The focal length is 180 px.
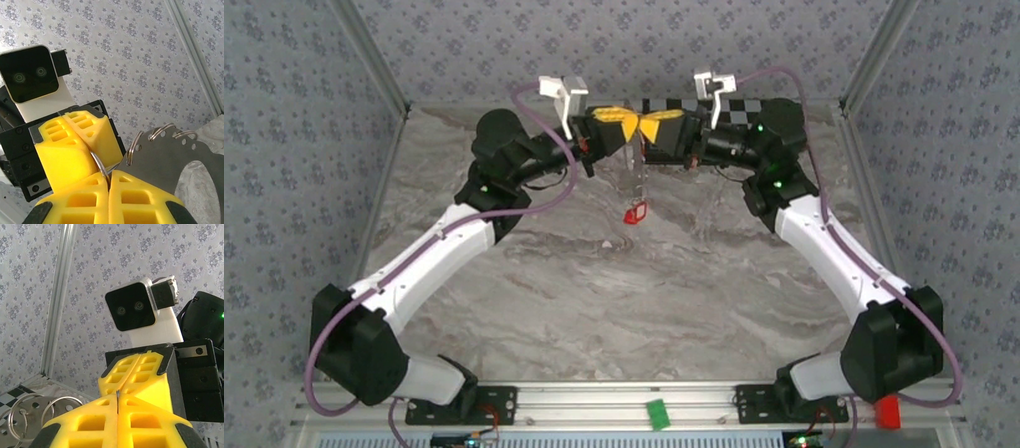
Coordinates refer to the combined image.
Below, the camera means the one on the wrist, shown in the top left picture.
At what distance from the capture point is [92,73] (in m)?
0.711

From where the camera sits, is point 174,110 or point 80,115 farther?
point 174,110

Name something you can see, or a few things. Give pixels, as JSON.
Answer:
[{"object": "grey metal plate", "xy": [190, 161]}, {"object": "thin silver keyring", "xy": [101, 165]}]

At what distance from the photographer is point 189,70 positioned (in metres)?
0.774

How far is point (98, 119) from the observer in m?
0.122

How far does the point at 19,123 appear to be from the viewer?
0.713 feet

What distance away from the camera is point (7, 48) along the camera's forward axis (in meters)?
0.639

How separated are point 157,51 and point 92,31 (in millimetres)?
268

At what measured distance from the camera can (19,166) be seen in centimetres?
15.1

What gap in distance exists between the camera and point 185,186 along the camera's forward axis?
0.565 m

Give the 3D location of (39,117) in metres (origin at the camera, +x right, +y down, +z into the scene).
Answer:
(-0.067, 0.005, 0.166)

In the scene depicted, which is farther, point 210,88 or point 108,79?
point 210,88

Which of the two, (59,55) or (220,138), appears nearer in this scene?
(59,55)

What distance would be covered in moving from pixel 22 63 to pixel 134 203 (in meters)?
0.134

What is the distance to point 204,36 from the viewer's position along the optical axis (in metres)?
0.672

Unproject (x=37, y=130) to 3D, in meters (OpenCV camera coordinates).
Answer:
(-0.051, 0.013, 0.123)

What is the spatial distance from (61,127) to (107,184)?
5.8 centimetres

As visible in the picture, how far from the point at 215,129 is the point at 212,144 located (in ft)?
0.294
